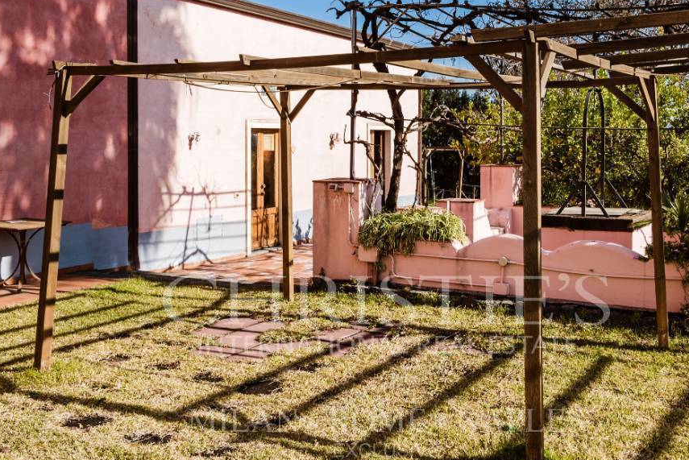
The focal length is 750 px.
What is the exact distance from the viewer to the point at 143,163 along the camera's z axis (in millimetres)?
10915

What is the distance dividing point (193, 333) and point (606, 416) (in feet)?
12.7

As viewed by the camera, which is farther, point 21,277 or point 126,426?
point 21,277

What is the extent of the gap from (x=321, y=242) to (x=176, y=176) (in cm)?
297

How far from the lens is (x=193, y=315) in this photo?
7976 mm

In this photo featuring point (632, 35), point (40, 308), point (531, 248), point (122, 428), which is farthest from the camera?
point (632, 35)

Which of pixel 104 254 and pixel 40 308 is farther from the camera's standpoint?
pixel 104 254

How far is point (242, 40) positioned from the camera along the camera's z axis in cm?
1226

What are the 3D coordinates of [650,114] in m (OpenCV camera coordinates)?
(2.60, -0.98, 6.11)

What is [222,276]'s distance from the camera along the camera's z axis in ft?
33.7

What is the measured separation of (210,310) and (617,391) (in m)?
4.36

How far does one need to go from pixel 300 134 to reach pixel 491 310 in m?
6.94

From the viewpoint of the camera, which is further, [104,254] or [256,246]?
[256,246]

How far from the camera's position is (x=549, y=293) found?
8170 mm

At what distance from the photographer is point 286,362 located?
6.25m

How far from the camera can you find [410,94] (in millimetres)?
15678

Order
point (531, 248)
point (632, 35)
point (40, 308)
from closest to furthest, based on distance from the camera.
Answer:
point (531, 248)
point (40, 308)
point (632, 35)

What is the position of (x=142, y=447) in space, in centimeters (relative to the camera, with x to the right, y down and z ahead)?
(-113, 120, 456)

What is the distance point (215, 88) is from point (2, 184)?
11.0 ft

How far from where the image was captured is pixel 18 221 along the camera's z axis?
953 cm

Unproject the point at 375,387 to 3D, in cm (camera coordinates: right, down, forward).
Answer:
(23, 109, 556)

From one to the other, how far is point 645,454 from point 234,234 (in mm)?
8853

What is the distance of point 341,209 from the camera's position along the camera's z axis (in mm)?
9431
